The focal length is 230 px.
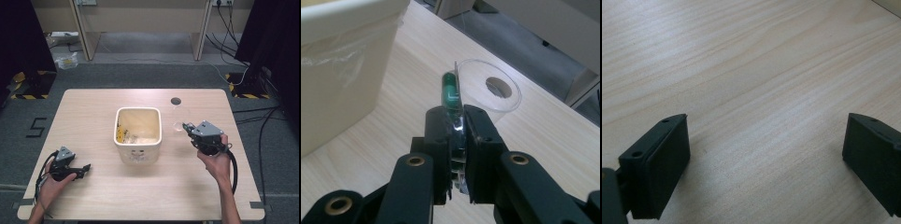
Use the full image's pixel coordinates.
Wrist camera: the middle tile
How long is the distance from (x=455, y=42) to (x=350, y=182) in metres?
0.319

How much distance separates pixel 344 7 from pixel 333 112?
101mm

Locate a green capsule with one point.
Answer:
[450,94]

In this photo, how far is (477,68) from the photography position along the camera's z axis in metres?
0.404

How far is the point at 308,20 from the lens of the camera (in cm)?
10.9

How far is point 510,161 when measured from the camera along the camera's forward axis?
69mm

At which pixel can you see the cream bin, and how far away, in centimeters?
(302, 81), 13.6 centimeters

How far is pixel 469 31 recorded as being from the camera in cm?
179.6

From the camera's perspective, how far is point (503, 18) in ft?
7.247

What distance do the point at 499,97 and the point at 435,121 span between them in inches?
11.78

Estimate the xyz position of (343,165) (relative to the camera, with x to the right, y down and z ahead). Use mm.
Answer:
(-105, 52, 214)

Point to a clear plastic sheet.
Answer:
[458,112]

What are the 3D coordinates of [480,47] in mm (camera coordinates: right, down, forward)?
(58, -130, 454)

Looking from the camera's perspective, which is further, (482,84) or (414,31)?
(414,31)

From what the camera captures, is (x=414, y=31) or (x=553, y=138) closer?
(x=553, y=138)

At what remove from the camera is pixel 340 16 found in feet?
0.409

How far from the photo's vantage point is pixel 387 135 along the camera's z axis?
0.254 m

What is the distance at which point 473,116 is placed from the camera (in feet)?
0.313

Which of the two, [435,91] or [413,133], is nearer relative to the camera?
[413,133]
